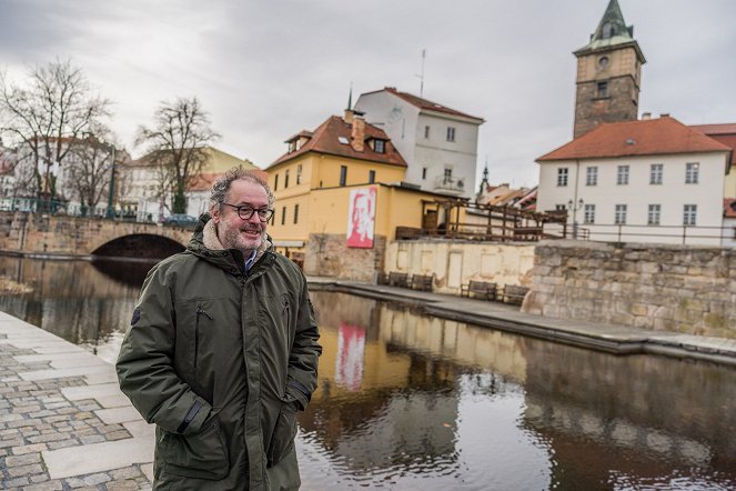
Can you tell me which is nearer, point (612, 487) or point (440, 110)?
point (612, 487)

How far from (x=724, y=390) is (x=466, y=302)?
11882 mm

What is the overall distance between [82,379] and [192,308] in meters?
5.06

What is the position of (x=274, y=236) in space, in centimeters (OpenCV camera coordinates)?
(-722, -73, 4122)

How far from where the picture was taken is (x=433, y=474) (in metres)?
4.82

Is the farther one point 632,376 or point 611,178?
point 611,178

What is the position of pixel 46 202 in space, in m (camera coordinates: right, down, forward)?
(-22.72, -3.02, 37.56)

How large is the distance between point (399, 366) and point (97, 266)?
96.5ft

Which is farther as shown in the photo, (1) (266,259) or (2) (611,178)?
(2) (611,178)

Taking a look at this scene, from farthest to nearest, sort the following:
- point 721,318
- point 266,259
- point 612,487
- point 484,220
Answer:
point 484,220 → point 721,318 → point 612,487 → point 266,259

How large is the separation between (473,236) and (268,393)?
23.1m

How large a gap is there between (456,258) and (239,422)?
74.9 ft

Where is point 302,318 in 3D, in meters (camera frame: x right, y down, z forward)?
(-0.34, 0.37, 2.74)

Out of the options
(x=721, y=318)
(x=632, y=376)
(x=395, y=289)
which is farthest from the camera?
(x=395, y=289)

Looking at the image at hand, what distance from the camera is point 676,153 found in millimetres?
36688

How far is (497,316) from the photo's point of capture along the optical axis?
1603cm

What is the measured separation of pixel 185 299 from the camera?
7.27 feet

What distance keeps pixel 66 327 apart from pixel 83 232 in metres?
31.2

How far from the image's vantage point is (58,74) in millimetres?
37625

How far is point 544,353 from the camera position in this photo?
1141 centimetres

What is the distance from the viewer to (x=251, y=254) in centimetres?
248

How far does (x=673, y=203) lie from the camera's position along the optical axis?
37.1 metres

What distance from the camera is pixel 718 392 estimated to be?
8.70m
